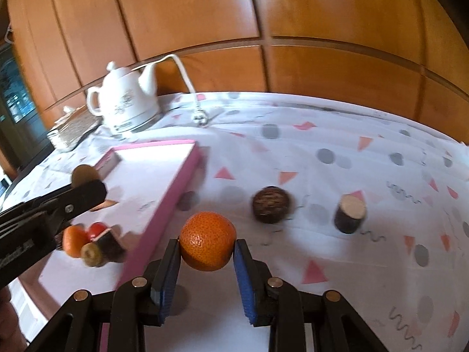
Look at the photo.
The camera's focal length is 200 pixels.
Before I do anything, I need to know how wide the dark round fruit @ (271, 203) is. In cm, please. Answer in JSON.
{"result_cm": 4.0}
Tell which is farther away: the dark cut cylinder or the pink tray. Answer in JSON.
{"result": "pink tray"}
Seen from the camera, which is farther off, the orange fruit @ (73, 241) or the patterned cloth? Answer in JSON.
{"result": "patterned cloth"}
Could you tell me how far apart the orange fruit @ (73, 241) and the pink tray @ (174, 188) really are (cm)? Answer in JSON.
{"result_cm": 13.8}
